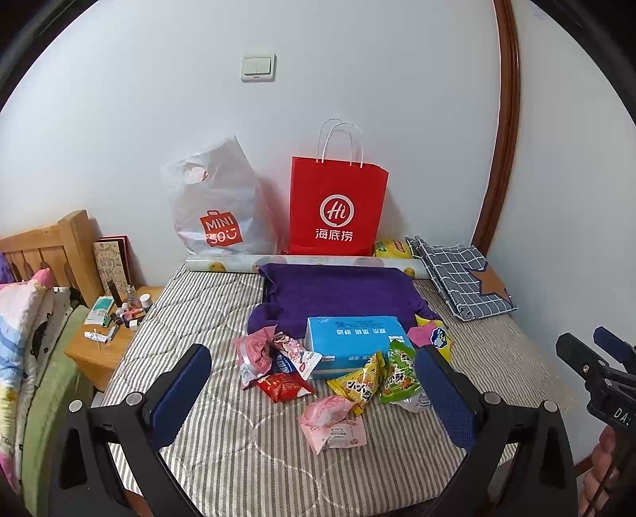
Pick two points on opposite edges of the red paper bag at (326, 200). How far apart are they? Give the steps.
Actual size ≈ 22.9 cm
Edges: (290, 200), (383, 201)
Size in pixels = √((383 − 290)² + (201 − 200)²) = 93 px
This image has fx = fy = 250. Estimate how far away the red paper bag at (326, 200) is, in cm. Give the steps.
Distance from the camera = focal length × actual size ÷ size in pixels = 250 × 22.9 ÷ 93 = 61.6 cm
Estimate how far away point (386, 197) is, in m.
0.69
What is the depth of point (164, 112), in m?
0.48
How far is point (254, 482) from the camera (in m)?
0.20
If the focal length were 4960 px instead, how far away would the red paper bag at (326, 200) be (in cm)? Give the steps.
Distance from the camera = focal length × actual size ÷ size in pixels = 4960 × 22.9 ÷ 93 = 1221.3 cm
